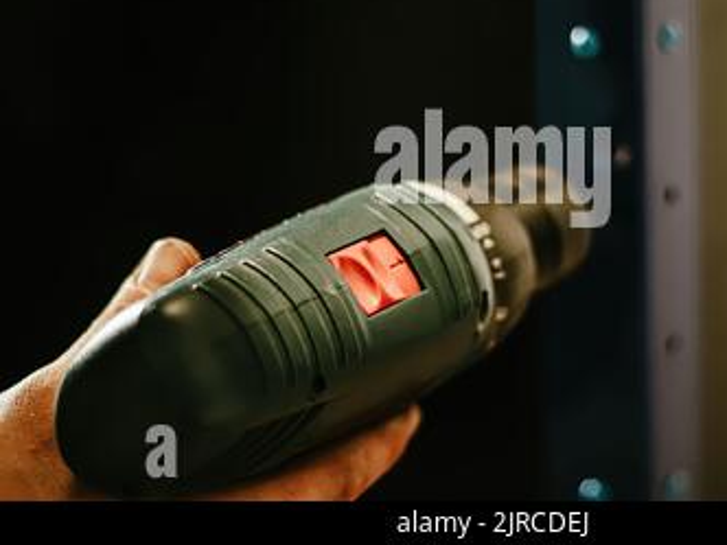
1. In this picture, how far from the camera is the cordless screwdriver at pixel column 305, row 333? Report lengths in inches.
Estimated at 21.4 in.
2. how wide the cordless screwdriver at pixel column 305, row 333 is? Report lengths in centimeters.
I'd estimate 6.5 cm.
